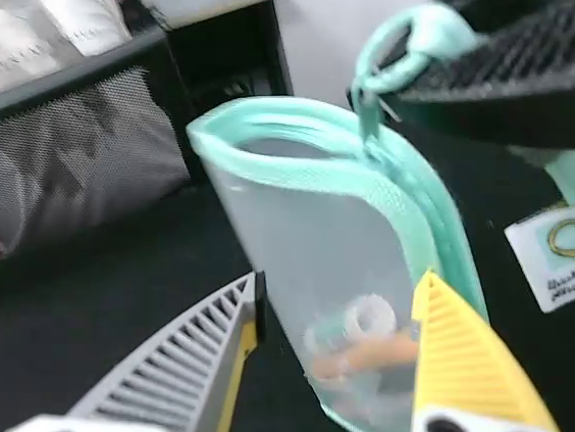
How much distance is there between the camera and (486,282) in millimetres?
366

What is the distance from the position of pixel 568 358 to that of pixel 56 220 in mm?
639

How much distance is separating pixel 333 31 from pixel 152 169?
3.262ft

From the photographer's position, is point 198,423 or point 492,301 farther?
point 492,301

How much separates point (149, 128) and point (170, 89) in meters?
0.06

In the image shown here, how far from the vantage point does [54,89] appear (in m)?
0.57

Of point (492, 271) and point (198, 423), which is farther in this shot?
point (492, 271)

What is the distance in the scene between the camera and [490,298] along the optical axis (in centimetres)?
35.4

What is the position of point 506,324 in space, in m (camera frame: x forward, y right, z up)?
(0.335, 0.156, -0.077)

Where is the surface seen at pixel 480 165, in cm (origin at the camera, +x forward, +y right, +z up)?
(47.1, 19.6, 5.1)

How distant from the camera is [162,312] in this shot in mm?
412

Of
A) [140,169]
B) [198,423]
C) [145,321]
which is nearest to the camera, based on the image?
[198,423]

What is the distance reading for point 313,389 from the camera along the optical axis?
32.2 centimetres

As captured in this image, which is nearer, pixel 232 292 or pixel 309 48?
pixel 232 292

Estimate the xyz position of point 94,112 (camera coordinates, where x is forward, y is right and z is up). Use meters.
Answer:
(0.609, -0.254, 0.135)

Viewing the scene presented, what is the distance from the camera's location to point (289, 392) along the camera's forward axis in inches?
12.92

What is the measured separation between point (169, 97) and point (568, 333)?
1.792 feet

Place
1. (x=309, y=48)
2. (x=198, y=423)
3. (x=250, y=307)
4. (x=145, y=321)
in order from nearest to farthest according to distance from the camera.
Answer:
(x=198, y=423), (x=250, y=307), (x=145, y=321), (x=309, y=48)

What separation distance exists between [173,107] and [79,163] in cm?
15.2

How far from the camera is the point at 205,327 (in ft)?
0.35

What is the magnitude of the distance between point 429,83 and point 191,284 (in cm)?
35.2

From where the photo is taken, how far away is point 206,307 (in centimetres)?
11.4

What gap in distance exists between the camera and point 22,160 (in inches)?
23.64
